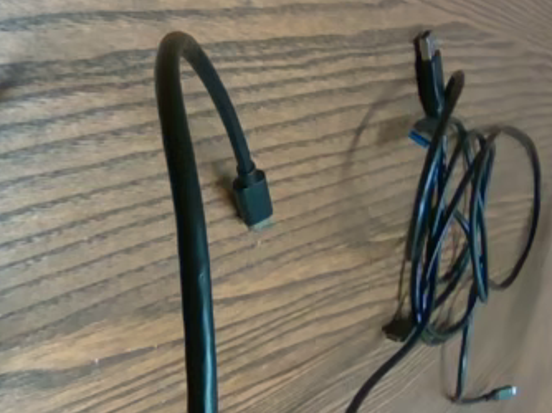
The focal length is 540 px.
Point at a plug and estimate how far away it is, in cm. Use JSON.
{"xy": [252, 184], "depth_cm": 19.7}
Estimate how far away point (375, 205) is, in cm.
28.6
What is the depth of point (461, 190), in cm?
36.9
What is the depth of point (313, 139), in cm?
23.3
